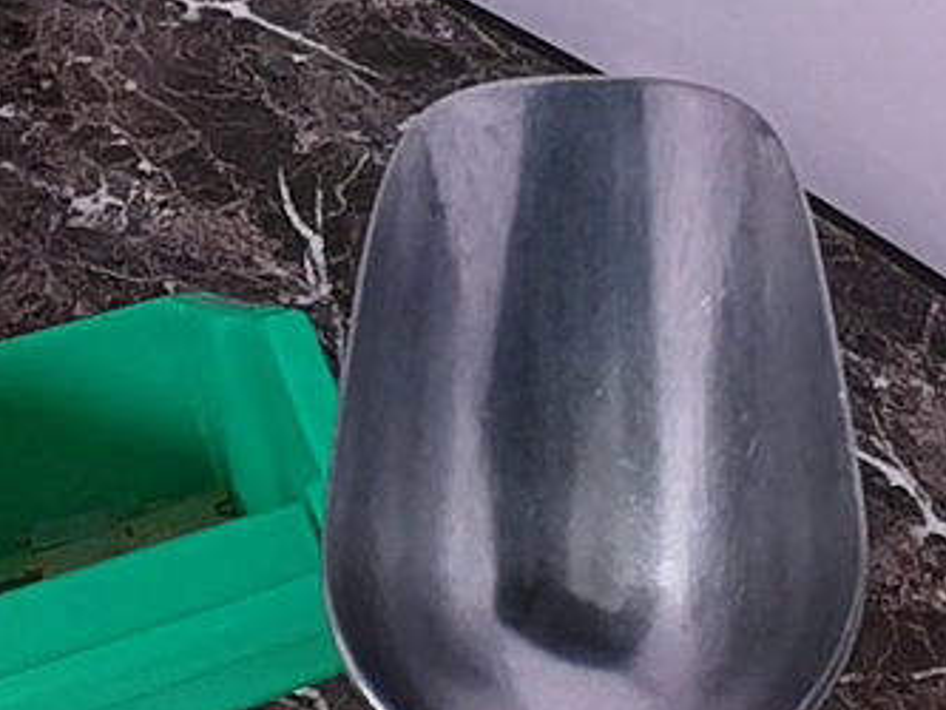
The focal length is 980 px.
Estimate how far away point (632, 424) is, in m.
0.112
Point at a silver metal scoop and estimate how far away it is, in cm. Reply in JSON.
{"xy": [595, 512], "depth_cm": 10.7}
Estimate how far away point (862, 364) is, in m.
0.492
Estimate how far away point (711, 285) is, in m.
0.122
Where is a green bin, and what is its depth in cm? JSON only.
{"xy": [52, 532], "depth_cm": 29.2}
